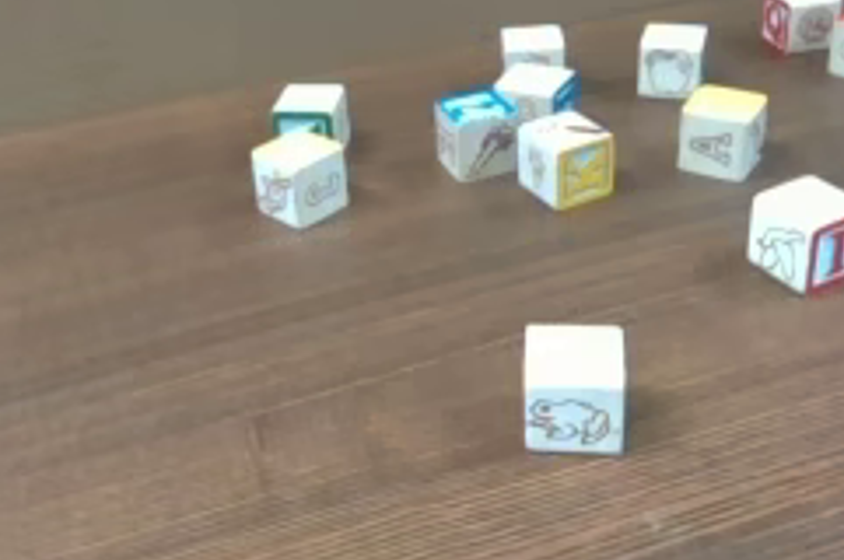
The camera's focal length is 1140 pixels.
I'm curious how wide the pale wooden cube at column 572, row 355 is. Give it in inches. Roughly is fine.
1
